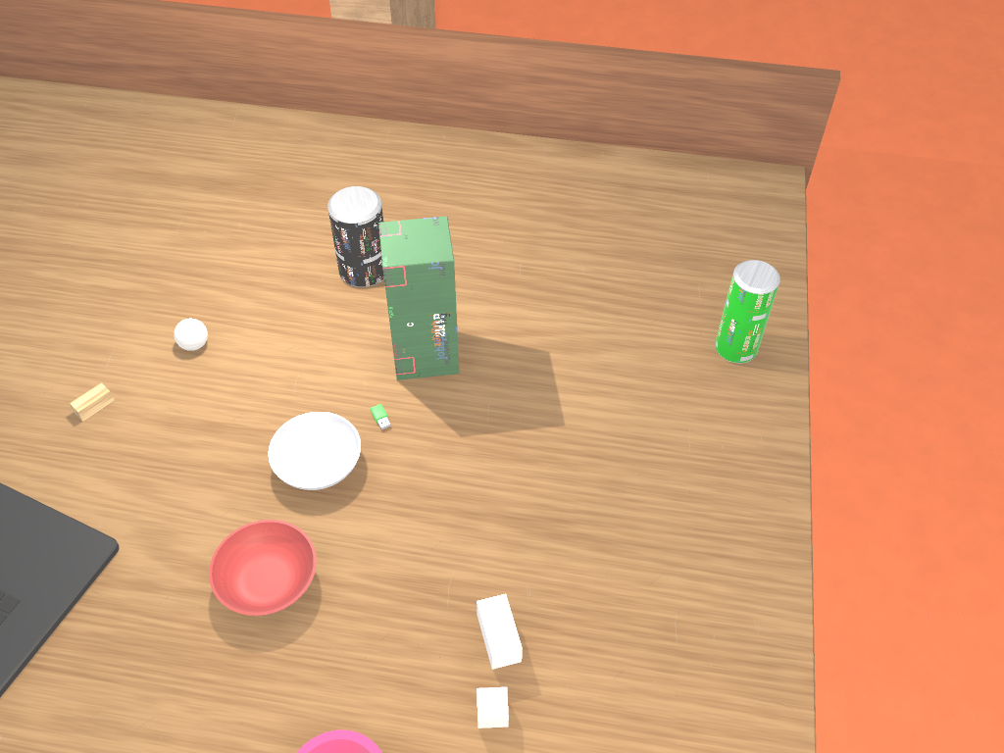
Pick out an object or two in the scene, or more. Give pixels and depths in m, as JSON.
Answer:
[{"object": "block", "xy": [499, 631], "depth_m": 1.013}, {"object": "bowl", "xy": [315, 450], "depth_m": 1.180}]

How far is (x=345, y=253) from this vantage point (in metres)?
1.29

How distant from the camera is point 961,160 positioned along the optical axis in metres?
2.46

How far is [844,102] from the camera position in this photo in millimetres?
2591

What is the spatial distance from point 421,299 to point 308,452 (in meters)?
0.22

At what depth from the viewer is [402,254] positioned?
1105 millimetres

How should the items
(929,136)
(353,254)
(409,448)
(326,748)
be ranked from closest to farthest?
(326,748) < (409,448) < (353,254) < (929,136)

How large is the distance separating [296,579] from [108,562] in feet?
0.67

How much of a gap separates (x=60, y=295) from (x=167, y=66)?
42.7 centimetres

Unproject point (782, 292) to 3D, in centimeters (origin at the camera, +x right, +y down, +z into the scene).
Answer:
(36.7, -10.9, 134.1)

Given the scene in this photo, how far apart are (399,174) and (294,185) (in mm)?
150

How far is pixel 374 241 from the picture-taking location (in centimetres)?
128.5

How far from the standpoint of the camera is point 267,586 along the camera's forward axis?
1.07 metres

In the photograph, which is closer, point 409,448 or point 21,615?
point 21,615

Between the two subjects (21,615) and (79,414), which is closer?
(21,615)

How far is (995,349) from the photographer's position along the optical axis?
2094 mm

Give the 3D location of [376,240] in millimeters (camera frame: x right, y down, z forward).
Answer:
(-158, -170, 1286)

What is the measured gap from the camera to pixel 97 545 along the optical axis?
1095 mm
